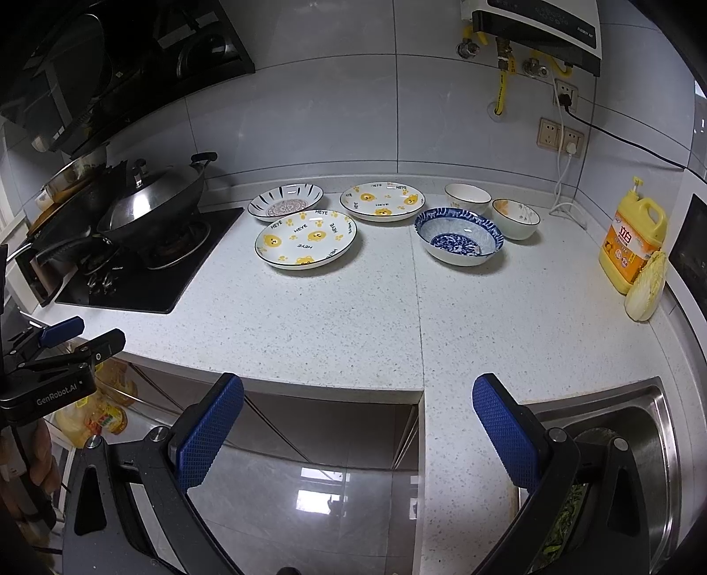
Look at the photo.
Q1. Is the camera closer to pixel (280, 301) than to pixel (232, 265)?
A1. yes

Q2. Check which of pixel (493, 459) and pixel (419, 402) is farther from the camera.
A2. pixel (419, 402)

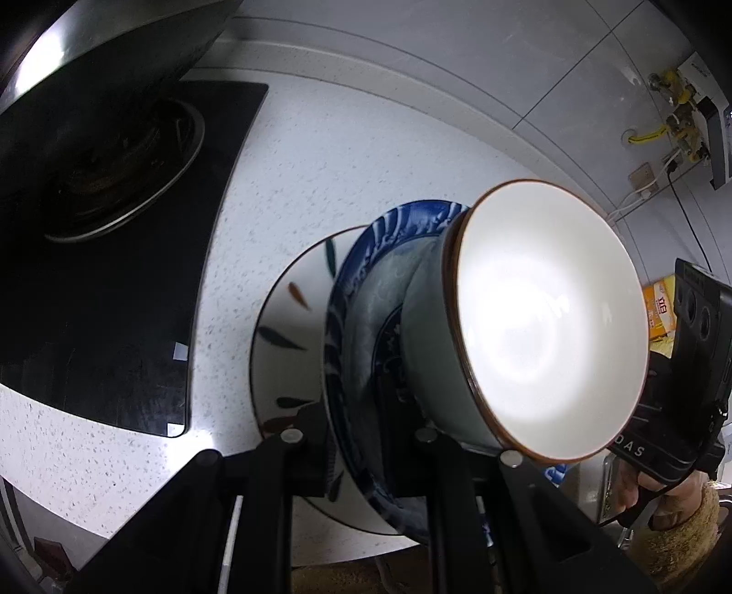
Q3. Is the camera closer to pixel (304, 243) than to pixel (452, 165)?
A3. yes

Q4. Check which of pixel (280, 86) and pixel (379, 547) is farther from the camera.
A4. pixel (280, 86)

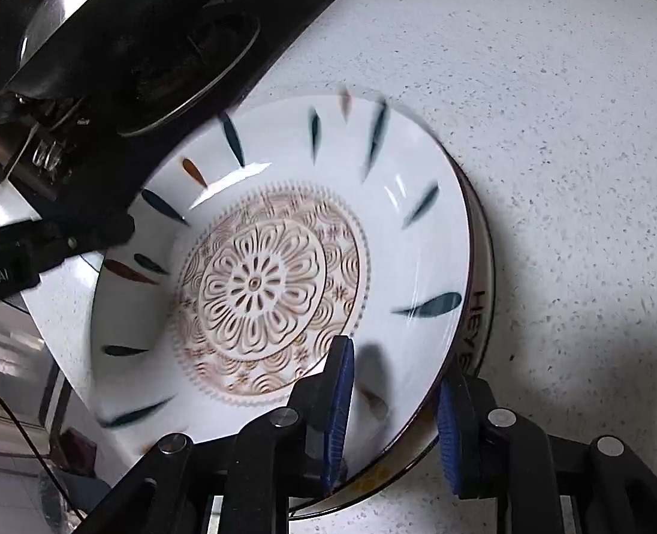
Q5. Is the camera closer to pixel (265, 295) than to pixel (481, 486)?
A5. no

Q6. Check which of pixel (121, 402) and pixel (269, 86) is farther from the camera.
A6. pixel (269, 86)

